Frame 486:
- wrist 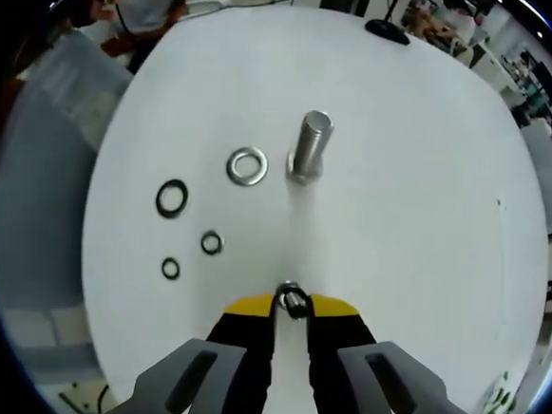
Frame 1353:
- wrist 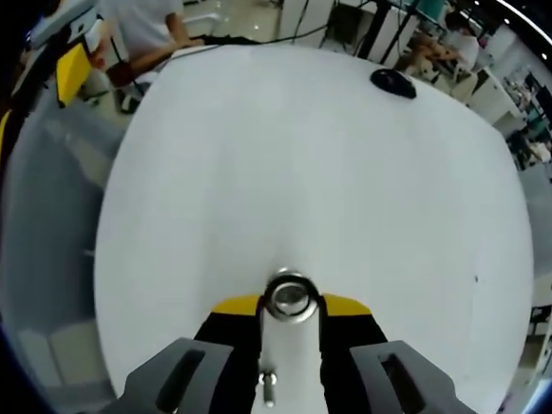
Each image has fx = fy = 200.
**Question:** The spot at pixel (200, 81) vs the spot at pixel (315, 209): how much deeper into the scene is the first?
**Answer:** Roughly 5.6 cm.

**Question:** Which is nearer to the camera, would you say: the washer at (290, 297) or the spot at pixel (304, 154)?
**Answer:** The washer at (290, 297).

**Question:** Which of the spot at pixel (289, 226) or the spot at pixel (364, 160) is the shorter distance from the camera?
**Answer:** The spot at pixel (289, 226).

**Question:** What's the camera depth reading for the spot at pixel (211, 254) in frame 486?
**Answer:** Roughly 15.0 cm.

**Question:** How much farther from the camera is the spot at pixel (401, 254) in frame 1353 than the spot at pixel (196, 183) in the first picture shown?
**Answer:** 4.0 cm.

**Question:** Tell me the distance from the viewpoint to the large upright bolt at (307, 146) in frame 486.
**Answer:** Roughly 12.4 cm.

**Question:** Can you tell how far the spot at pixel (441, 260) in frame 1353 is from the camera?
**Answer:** Roughly 20.5 cm.

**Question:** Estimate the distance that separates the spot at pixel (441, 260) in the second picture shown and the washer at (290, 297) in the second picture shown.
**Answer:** Roughly 23.5 cm.

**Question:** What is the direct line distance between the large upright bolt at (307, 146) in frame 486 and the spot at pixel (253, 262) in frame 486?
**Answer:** Roughly 9.3 cm.

